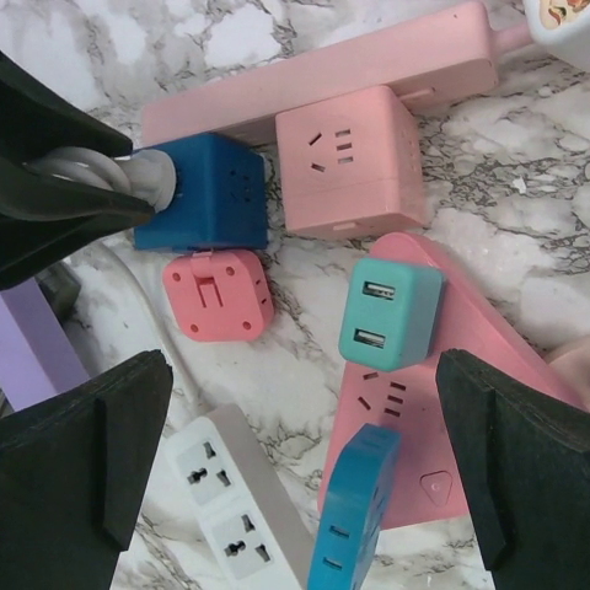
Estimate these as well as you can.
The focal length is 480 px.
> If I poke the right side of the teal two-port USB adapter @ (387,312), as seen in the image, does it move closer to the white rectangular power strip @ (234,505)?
Yes.
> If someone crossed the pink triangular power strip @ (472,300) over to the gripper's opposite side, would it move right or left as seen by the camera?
Left.
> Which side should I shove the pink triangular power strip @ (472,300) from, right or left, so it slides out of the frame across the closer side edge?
Left.
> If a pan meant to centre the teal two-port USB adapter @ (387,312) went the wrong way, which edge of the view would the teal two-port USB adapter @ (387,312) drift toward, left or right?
Right.
